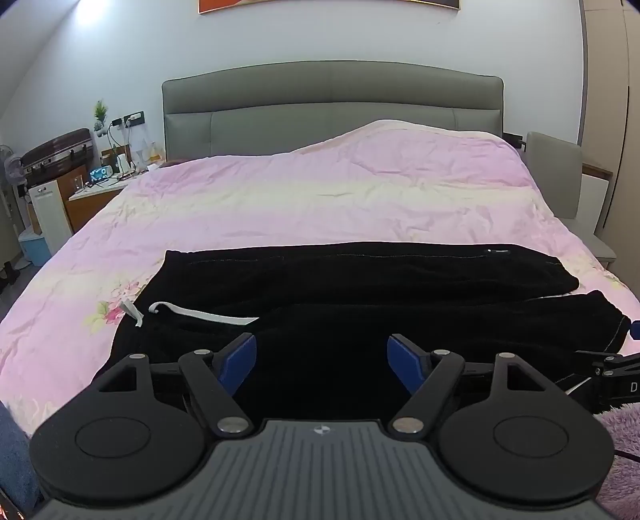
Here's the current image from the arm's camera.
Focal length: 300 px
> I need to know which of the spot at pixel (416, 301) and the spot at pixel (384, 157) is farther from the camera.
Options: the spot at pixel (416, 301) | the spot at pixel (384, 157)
the spot at pixel (384, 157)
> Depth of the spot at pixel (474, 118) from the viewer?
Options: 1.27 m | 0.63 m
1.27 m
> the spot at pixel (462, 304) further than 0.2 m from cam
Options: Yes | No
Yes
